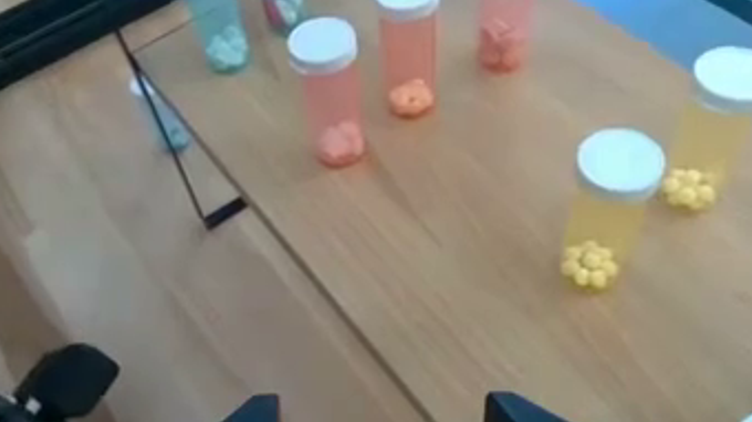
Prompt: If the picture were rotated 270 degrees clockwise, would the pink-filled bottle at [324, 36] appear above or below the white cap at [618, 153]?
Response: below

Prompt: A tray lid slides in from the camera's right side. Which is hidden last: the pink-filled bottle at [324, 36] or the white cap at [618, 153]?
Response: the pink-filled bottle

